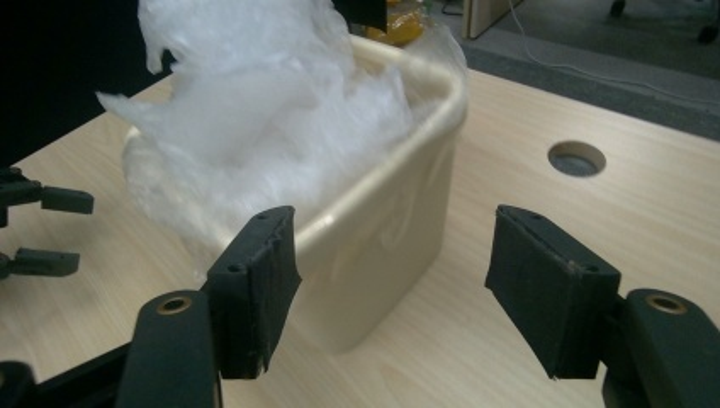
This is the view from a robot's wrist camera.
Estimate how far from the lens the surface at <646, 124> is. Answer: ~36.5 cm.
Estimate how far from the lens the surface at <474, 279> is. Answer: ~28.8 cm.
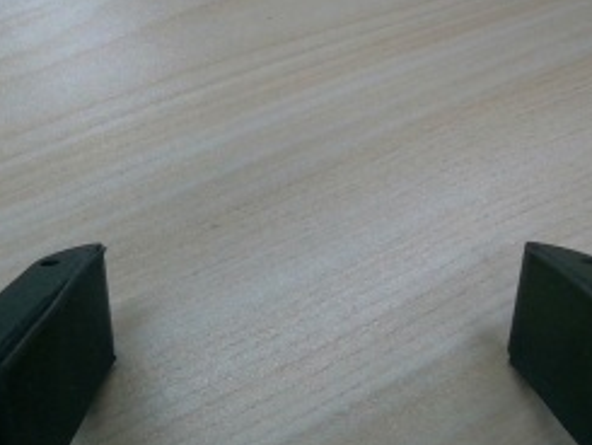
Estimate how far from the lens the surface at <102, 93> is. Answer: ~13.6 cm.
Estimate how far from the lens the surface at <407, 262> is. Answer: ~11.6 cm.
